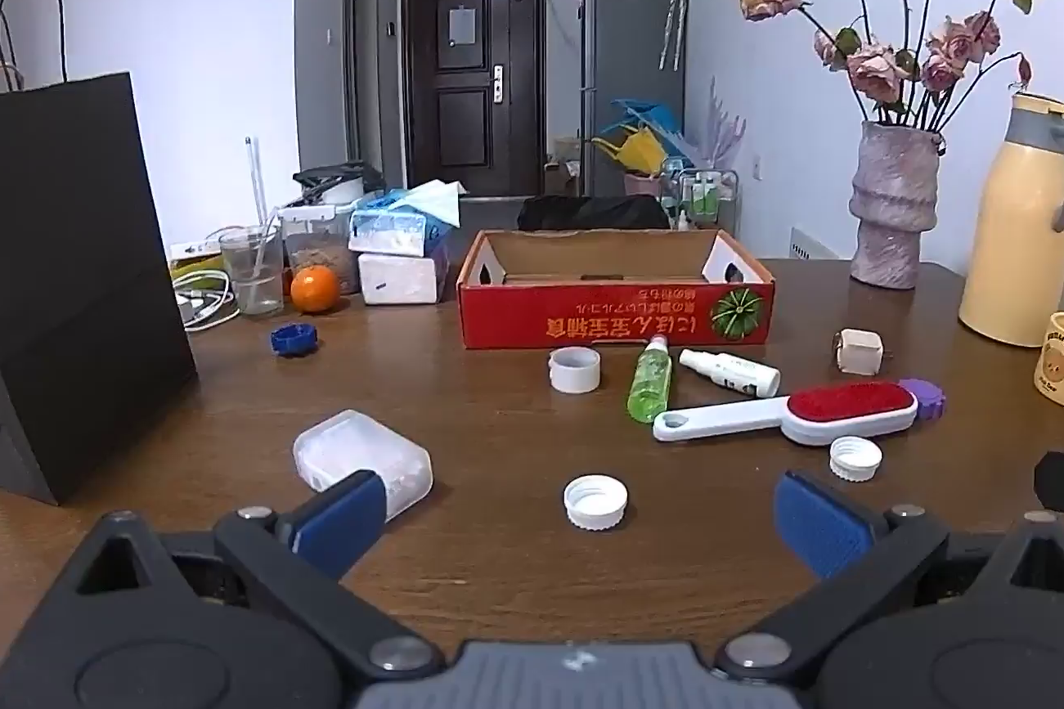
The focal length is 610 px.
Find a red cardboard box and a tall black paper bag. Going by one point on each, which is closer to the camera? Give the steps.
Red cardboard box: pixel (546, 287), depth ≈ 60.8 cm
Tall black paper bag: pixel (56, 320), depth ≈ 36.1 cm
Depths: 36.1 < 60.8
Closer to the camera: tall black paper bag
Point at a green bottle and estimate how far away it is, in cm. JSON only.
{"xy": [647, 401], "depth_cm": 49.5}
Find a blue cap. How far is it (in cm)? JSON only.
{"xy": [297, 338], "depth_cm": 60.6}
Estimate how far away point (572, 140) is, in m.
4.85
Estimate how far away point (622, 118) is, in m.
3.13
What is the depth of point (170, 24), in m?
2.33
